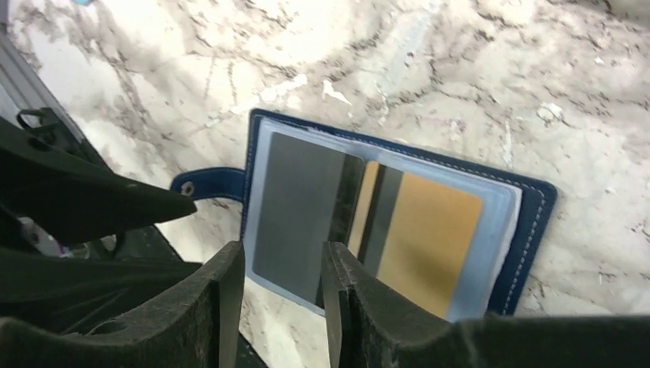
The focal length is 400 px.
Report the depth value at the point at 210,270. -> That's 10.9 cm.
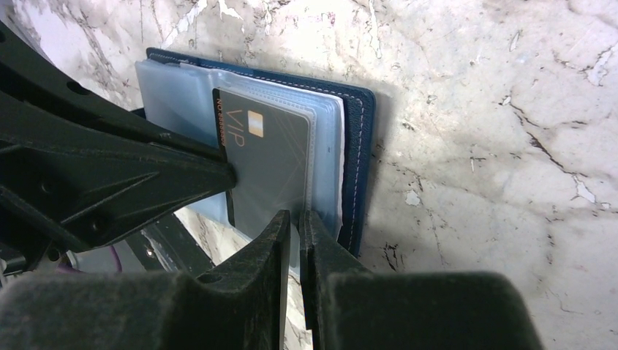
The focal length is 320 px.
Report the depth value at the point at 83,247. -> That's 15.7 cm.
